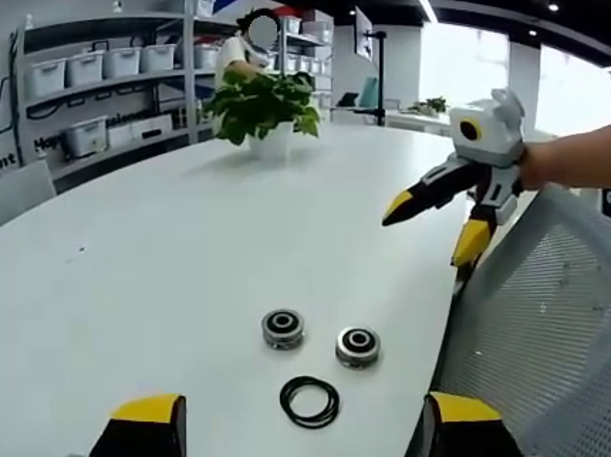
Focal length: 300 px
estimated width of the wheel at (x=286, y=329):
4.0 centimeters
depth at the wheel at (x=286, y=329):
28.4 centimeters
